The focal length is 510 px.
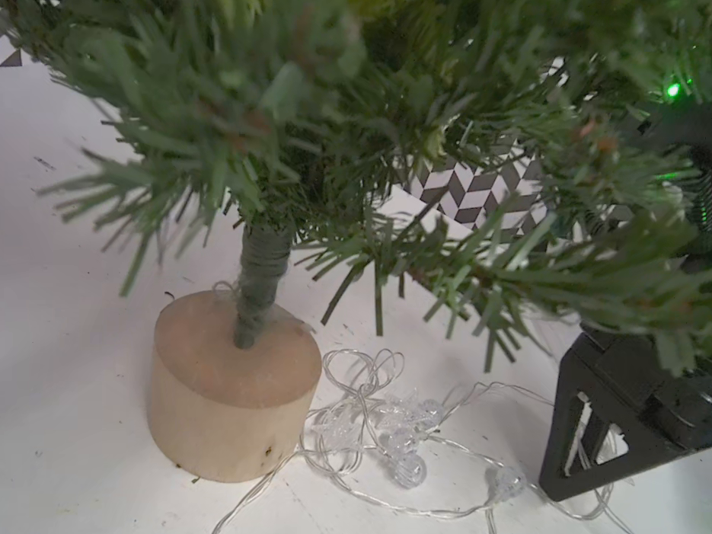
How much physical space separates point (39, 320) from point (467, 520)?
9.88 inches

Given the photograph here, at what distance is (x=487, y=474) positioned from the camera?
299 mm

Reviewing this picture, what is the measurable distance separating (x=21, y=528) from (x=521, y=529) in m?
0.245

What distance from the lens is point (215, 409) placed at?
19.8 centimetres

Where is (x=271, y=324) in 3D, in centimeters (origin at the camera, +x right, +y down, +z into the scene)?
(-3.9, 2.5, 22.6)

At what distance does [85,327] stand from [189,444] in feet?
0.340

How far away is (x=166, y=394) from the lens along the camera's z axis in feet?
0.678

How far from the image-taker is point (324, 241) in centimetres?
14.9

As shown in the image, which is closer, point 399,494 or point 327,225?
point 327,225

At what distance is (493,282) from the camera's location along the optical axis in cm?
11.2

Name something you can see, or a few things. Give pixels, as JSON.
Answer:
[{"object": "string light", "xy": [400, 449]}]

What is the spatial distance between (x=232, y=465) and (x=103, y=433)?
6.4 centimetres

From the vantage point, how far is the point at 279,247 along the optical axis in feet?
0.581

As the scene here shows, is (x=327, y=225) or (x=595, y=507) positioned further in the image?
(x=595, y=507)

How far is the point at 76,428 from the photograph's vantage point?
0.713ft

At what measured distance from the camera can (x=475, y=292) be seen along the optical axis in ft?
0.370

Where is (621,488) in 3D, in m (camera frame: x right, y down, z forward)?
(0.166, 0.134, 0.336)

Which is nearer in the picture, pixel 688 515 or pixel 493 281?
pixel 493 281
